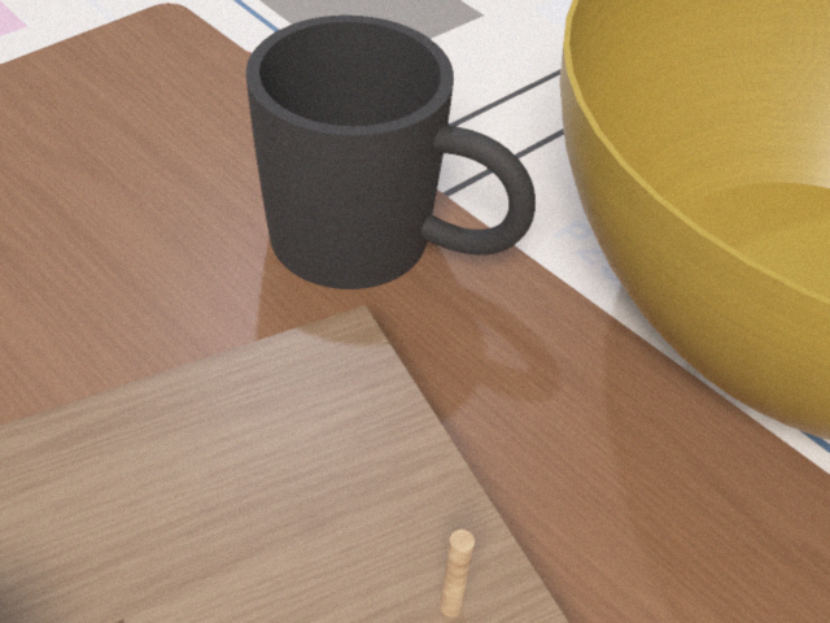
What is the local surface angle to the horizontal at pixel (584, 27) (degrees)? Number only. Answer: 80
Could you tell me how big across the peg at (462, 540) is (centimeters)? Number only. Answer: 0.6
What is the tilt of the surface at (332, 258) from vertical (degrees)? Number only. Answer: 4
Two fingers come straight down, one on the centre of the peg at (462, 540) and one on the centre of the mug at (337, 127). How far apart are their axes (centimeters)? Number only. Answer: 18.1
